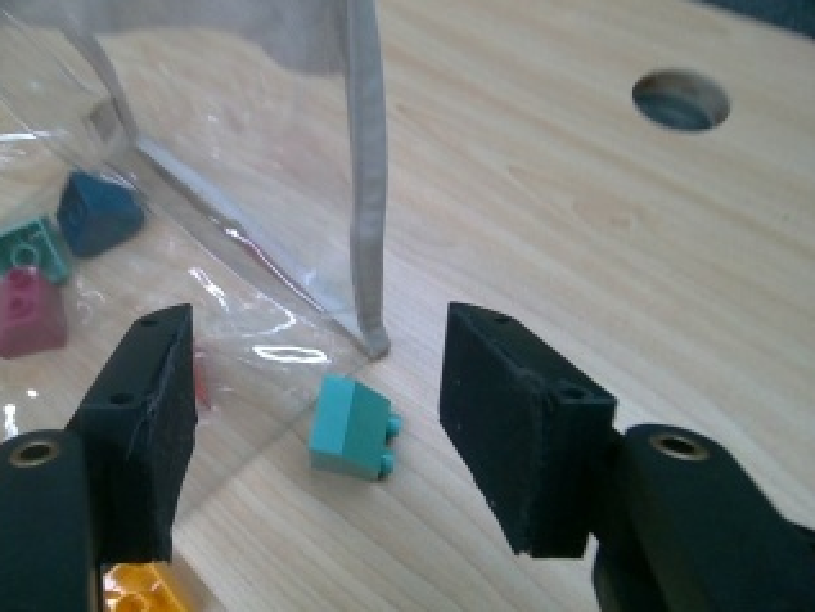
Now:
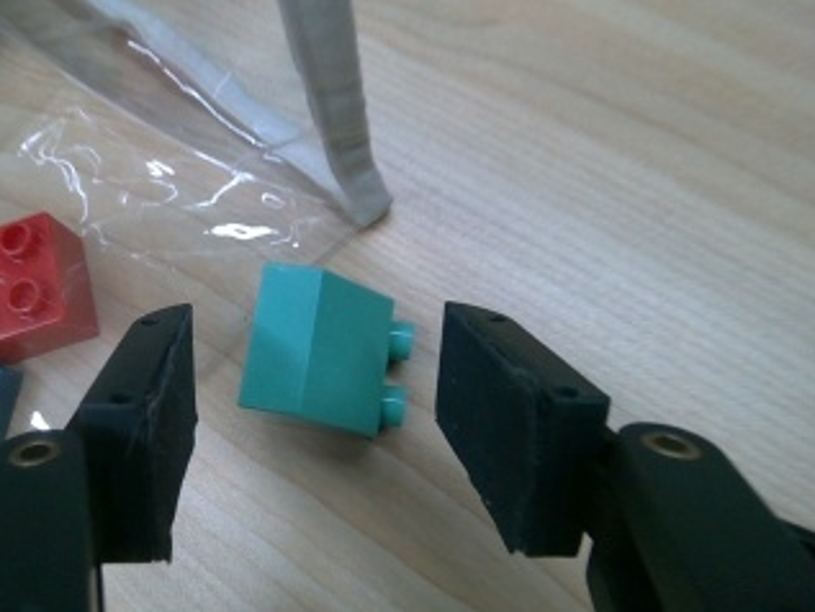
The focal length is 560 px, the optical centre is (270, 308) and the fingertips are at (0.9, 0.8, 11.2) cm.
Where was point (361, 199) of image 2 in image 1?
[373, 342]
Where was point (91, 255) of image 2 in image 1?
[203, 359]
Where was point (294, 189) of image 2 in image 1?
[334, 332]
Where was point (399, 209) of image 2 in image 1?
[394, 349]
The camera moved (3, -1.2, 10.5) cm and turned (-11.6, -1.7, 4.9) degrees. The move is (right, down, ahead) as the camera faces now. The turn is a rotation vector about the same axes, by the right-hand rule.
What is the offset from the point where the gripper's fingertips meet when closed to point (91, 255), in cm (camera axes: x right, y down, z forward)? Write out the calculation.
In image 1: (203, 359)
Lens distortion: small
Corrected for the turn = (203, 359) rotated by (11.6, 1.7, -4.9) degrees = (219, 250)
Parallax in x = 219 - 91 = 128 px
Pixels from centre = 219 - 270 = -51 px
Depth = (focal length × move right - pixels from centre × move ahead) / parallax = (560 × 3 - (-51) × 10.5) / 128 = (1680 - (-535.5)) / 128 = 2215.5 / 128 = 17.3 cm
Right of the camera = (x - centre x) × depth / focal length = (91 - 270) × 17.3 / 560 = -5.5 cm
Down from the camera = (y - centre y) × depth / focal length = (255 - 308) × 17.3 / 560 = -1.6 cm
Offset = (right, down, depth) - fingertips = (-5.5, -1.6, 17.3) - (0.9, 0.8, 11.2) = (-6.4, -2.4, 6.1) cm
Between the fingers? no
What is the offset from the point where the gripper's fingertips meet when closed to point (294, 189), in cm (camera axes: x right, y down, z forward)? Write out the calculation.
In image 1: (334, 332)
Lens distortion: small
Corrected for the turn = (334, 332) rotated by (11.6, 1.7, -4.9) degrees = (349, 211)
Parallax in x = 349 - 294 = 55 px
Pixels from centre = 349 - 270 = 79 px
Depth = (focal length × move right - pixels from centre × move ahead) / parallax = (560 × 3 - 79 × 10.5) / 55 = (1680 - 829.5) / 55 = 850.5 / 55 = 15.5 cm
Right of the camera = (x - centre x) × depth / focal length = (294 - 270) × 15.5 / 560 = 0.7 cm
Down from the camera = (y - centre y) × depth / focal length = (189 - 308) × 15.5 / 560 = -3.3 cm
Offset = (right, down, depth) - fingertips = (0.7, -3.3, 15.5) - (0.9, 0.8, 11.2) = (-0.2, -4.1, 4.3) cm
Between the fingers? no
